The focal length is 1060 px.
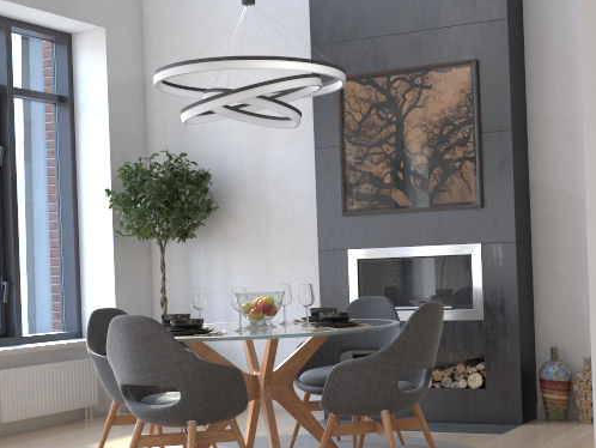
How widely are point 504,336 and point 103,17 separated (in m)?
4.02

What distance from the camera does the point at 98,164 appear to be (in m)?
8.53

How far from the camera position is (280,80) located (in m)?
5.36

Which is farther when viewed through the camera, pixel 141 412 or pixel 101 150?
pixel 101 150

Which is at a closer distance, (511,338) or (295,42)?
(511,338)

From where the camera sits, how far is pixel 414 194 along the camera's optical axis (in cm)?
723

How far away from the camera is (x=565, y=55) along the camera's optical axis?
7.04 m

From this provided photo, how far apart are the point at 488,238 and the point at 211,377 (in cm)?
271

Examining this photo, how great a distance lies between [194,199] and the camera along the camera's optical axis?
8.35 meters

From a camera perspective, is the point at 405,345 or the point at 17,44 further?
the point at 17,44

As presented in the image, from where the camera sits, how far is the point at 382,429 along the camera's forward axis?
16.7 ft

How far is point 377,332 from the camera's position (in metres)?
6.35

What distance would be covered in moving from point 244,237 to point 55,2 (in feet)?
7.21

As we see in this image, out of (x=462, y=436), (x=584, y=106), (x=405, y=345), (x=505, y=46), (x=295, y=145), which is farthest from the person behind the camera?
(x=295, y=145)

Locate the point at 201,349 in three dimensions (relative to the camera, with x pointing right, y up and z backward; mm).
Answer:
(-493, -649, -5562)

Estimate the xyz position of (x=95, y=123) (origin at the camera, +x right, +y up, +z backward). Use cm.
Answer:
(-157, 77, -855)

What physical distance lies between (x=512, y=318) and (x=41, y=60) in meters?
4.23

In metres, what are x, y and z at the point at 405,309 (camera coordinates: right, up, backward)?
(0.74, -0.59, -7.28)

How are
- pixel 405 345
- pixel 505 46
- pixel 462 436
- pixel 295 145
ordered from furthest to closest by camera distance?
pixel 295 145 > pixel 505 46 > pixel 462 436 > pixel 405 345

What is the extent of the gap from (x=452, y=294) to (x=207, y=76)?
111 inches

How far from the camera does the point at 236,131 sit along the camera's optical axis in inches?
331

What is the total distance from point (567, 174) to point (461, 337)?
4.30 feet

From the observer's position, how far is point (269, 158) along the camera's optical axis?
8248 mm
